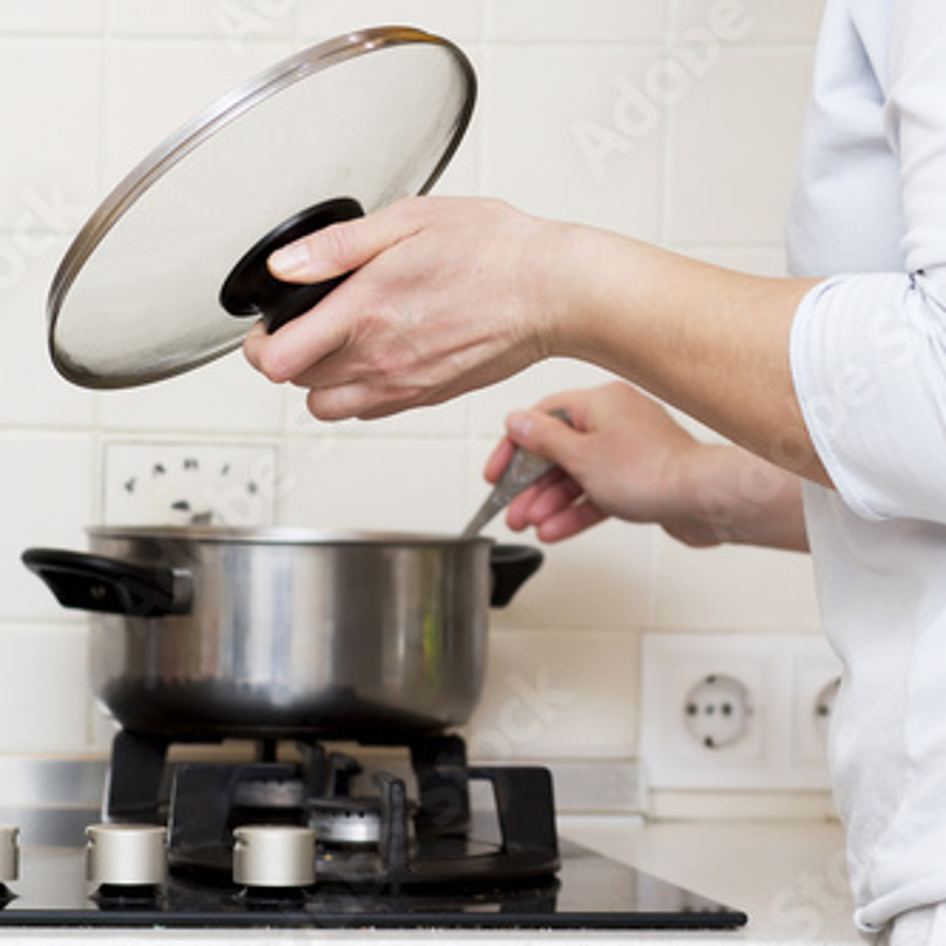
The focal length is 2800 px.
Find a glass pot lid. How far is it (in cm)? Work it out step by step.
Pixel: (254, 203)
Edges: (55, 362), (458, 49)
Size in pixels = sqrt((458 - 55)^2 + (362 - 49)^2) = 510 px
Actual size ≈ 21.4 cm
Depth = focal length * actual size / size in pixels = 2800 * 21.4 / 510 = 117.5 cm
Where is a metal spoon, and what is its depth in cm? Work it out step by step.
Pixel: (512, 481)
Edges: (464, 538), (569, 416)
Size in pixels = sqrt((569 - 464)^2 + (538 - 416)^2) = 161 px
Actual size ≈ 8.9 cm
Depth = focal length * actual size / size in pixels = 2800 * 8.9 / 161 = 154.8 cm
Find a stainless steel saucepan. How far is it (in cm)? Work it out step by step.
Pixel: (285, 629)
Edges: (24, 561), (484, 629)
Size in pixels = sqrt((484 - 24)^2 + (629 - 561)^2) = 465 px
Actual size ≈ 24.5 cm
Depth = focal length * actual size / size in pixels = 2800 * 24.5 / 465 = 147.5 cm
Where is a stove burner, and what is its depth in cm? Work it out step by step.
Pixel: (348, 816)
Edges: (109, 794), (552, 833)
Size in pixels = sqrt((552 - 109)^2 + (833 - 794)^2) = 445 px
Actual size ≈ 22.4 cm
Depth = focal length * actual size / size in pixels = 2800 * 22.4 / 445 = 140.9 cm
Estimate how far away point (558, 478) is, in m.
1.561
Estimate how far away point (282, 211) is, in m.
1.177
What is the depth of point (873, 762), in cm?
115.2
